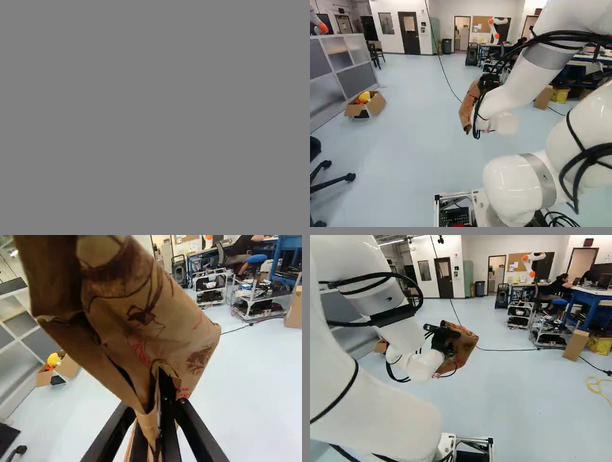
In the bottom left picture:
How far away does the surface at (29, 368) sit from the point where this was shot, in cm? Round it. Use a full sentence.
In this image, the depth of the surface at (29, 368) is roughly 159 centimetres.
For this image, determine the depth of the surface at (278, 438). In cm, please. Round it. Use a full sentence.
Relative to the camera, the surface at (278, 438) sits at a depth of 65 centimetres.
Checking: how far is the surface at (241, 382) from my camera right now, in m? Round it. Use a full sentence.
The depth of the surface at (241, 382) is 0.98 metres.
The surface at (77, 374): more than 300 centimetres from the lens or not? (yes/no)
No.
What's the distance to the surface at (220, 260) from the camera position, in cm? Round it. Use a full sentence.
The surface at (220, 260) lies at roughly 287 centimetres from the camera.
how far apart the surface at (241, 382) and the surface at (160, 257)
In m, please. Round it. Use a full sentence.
Measured in 3D, the distance from the surface at (241, 382) to the surface at (160, 257) is 7.38 metres.
